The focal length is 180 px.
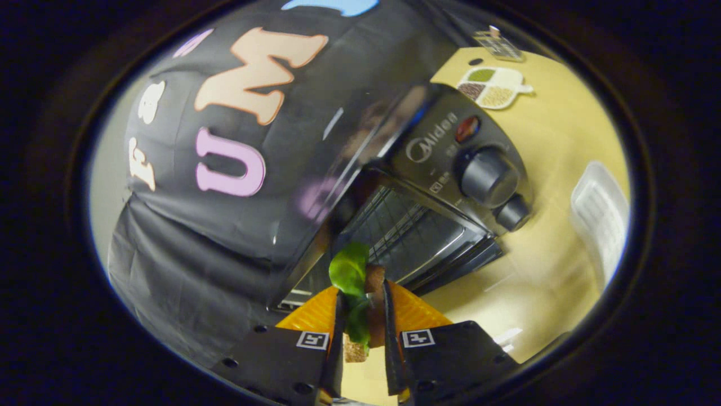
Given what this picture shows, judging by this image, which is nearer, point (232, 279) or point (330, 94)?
point (330, 94)

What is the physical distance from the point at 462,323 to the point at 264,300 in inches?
32.07

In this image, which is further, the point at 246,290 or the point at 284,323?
the point at 246,290

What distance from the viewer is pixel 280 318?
1.886 ft

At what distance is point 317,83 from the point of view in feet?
1.281

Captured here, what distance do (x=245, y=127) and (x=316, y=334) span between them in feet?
2.050

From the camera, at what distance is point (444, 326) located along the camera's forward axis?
0.061m

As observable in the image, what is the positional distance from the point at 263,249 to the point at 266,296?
27.6 centimetres

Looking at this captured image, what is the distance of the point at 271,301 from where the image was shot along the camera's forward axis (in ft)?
0.620

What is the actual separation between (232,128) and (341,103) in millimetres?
360

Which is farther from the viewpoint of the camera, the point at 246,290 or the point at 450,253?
the point at 246,290

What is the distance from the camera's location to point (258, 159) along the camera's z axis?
532 mm

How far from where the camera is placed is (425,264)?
0.739 ft

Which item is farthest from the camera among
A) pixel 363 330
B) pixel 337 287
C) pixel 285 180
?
pixel 285 180

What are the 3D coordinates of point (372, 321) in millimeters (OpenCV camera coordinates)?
(5, 84, 102)

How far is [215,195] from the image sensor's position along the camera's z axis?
581mm

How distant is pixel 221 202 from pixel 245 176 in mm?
208

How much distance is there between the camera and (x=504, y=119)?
20.6 centimetres

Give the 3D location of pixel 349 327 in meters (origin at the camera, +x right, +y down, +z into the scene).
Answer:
(-0.010, 0.087, 0.096)

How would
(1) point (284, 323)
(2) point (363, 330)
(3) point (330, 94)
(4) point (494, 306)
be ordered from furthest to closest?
1. (3) point (330, 94)
2. (4) point (494, 306)
3. (2) point (363, 330)
4. (1) point (284, 323)

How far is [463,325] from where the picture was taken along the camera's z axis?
0.059 metres

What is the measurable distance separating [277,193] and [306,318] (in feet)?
2.194

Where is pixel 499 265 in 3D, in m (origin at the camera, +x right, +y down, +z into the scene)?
(0.161, 0.075, 0.168)
